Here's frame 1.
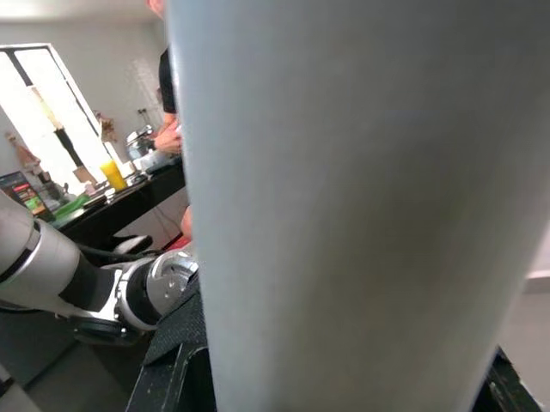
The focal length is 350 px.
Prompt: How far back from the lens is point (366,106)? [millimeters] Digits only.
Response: 39

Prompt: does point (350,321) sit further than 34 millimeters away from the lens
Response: yes

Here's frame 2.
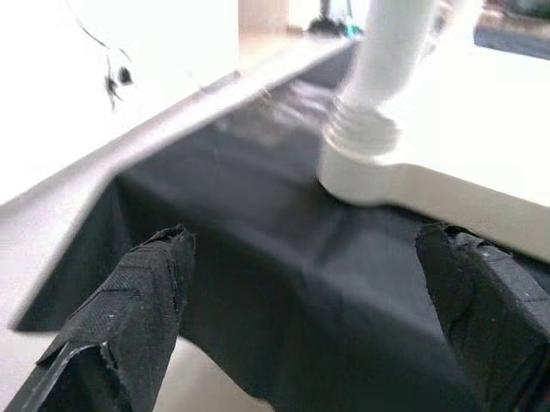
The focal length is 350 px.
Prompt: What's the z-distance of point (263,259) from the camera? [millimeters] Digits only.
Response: 183

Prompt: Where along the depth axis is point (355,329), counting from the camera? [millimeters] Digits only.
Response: 162

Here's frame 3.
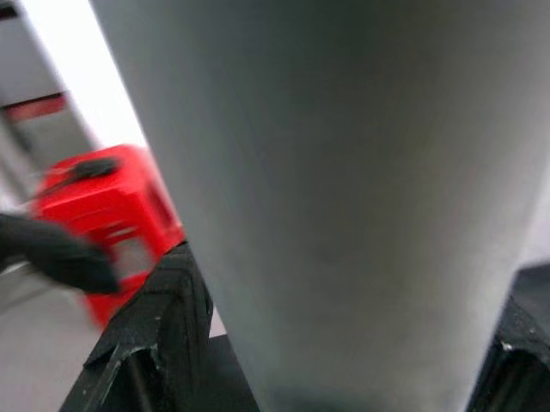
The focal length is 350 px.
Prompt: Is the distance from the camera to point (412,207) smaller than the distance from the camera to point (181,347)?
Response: yes

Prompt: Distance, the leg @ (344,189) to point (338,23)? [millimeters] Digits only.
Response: 17

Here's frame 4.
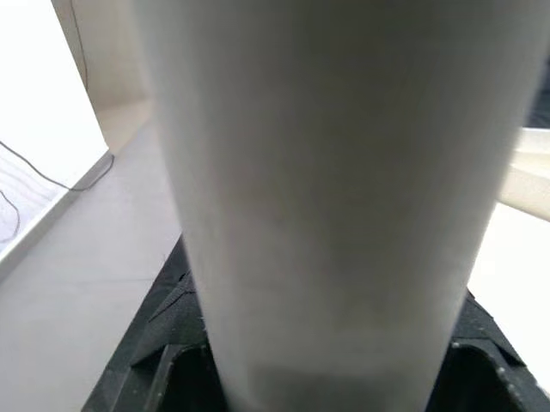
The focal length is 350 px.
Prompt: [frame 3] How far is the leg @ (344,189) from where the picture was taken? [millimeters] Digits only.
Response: 39

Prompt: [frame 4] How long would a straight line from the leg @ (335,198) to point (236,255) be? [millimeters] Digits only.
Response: 18

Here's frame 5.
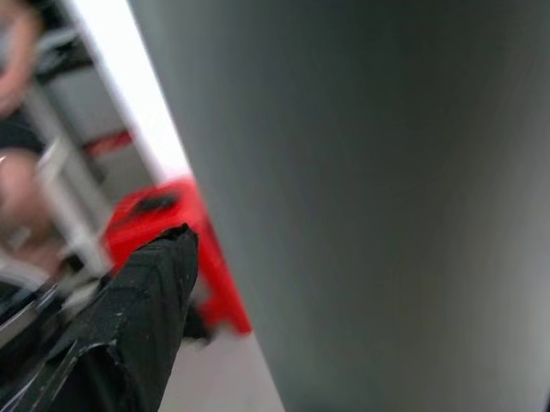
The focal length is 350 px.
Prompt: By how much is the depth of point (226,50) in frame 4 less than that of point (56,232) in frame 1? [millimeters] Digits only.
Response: 261

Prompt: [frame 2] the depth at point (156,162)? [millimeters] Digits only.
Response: 226

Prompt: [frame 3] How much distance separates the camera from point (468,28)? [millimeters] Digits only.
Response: 33

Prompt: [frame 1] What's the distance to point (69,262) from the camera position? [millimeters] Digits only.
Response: 296

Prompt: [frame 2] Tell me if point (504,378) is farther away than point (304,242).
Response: no

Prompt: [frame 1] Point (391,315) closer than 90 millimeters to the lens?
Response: yes

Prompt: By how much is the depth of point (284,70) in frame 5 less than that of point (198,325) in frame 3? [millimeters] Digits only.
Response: 48

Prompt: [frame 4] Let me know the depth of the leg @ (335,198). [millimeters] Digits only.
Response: 44

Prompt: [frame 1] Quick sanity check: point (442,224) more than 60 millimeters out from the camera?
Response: no

